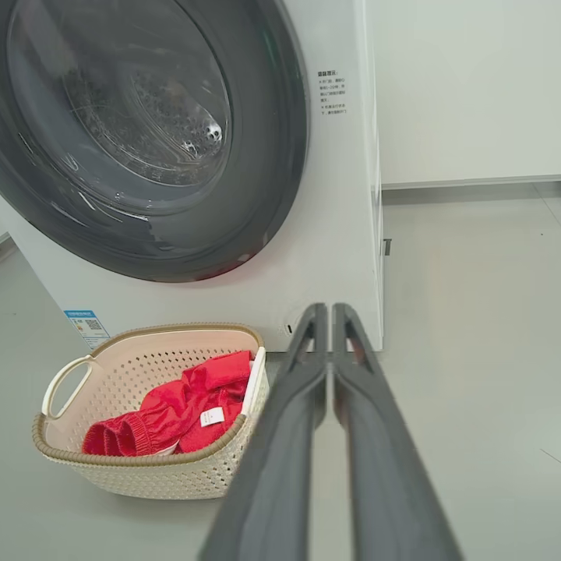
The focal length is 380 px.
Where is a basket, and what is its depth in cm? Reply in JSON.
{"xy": [143, 359], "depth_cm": 59.6}
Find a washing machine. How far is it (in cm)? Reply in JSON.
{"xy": [164, 127], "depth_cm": 48.5}
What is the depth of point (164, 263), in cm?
51.6
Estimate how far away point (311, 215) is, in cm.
48.3
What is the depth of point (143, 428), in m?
0.444
